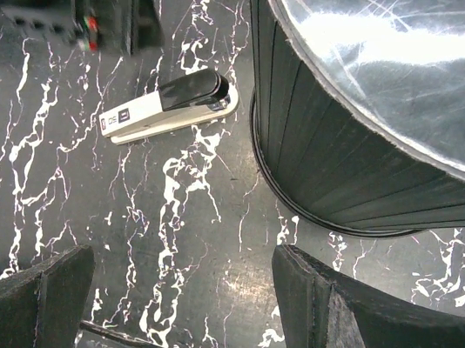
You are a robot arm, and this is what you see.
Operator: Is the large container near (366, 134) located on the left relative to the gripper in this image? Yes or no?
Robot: no
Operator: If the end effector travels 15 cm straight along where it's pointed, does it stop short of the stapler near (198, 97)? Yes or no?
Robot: yes
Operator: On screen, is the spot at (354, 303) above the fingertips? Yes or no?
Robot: no
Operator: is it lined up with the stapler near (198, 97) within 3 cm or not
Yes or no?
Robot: no
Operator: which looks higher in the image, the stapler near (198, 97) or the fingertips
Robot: the stapler near (198, 97)
